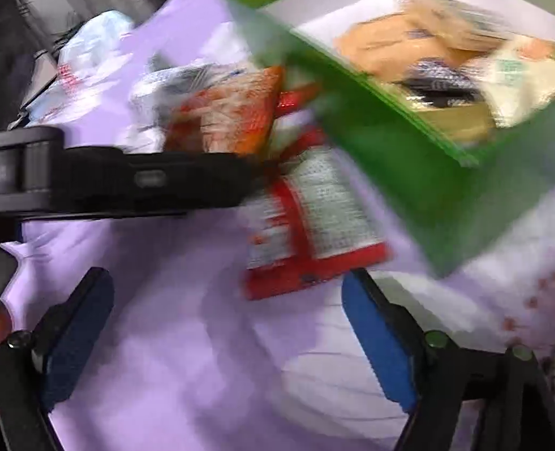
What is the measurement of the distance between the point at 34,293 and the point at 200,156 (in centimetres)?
18.0

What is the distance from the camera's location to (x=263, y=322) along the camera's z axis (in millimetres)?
138

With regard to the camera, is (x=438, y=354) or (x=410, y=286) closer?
(x=438, y=354)

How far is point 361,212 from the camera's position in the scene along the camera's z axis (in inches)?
5.85

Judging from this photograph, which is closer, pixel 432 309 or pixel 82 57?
pixel 432 309

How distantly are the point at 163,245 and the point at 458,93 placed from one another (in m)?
0.166

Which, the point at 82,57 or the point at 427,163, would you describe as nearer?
the point at 427,163

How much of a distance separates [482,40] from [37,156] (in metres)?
0.214

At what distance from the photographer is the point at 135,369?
0.138 meters

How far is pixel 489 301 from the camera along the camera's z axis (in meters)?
0.112

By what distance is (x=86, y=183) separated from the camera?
68mm

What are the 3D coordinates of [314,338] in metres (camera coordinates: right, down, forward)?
(0.016, 0.046, 0.129)

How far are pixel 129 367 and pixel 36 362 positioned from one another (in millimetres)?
89

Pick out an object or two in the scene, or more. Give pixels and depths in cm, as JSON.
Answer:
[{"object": "box", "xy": [445, 69], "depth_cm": 11.9}, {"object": "red pack", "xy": [310, 219], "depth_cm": 15.1}]

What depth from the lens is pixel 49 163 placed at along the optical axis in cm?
5.9

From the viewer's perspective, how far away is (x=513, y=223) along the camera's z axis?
12.1 cm

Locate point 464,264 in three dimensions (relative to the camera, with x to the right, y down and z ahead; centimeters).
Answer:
(7.9, 1.9, 12.3)

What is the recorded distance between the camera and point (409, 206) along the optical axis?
12.4 cm
